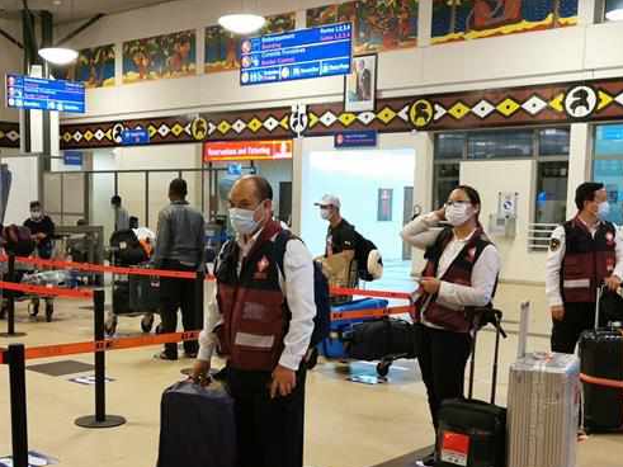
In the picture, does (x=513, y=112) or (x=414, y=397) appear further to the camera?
(x=513, y=112)

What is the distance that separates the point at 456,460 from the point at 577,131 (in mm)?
9065

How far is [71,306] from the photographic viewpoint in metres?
12.4

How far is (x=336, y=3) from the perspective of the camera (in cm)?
1522

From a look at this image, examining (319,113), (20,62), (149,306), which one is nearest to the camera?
(149,306)

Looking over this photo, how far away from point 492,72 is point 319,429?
349 inches

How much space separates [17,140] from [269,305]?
17402mm

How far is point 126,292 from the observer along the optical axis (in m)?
10.1

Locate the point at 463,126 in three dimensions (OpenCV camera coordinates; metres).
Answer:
(2.37, -1.66, 13.71)

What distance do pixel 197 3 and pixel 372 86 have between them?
4.77 metres

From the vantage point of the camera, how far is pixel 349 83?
583 inches

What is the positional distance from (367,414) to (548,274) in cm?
164

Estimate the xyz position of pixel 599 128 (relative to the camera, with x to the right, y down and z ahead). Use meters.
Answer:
(4.10, -1.47, 12.64)

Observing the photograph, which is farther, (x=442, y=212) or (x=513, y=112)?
(x=513, y=112)

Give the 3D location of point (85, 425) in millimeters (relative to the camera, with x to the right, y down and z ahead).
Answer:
(-1566, 1331, 5680)

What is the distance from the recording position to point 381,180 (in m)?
19.0

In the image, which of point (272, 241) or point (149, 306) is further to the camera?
point (149, 306)

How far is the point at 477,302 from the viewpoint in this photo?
15.2 ft

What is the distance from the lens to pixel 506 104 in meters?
13.3

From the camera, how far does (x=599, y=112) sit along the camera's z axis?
12456mm

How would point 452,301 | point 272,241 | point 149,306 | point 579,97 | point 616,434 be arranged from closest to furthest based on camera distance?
point 272,241 → point 452,301 → point 616,434 → point 149,306 → point 579,97

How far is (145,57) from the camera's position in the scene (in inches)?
720

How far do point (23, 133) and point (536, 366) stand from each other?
16631mm
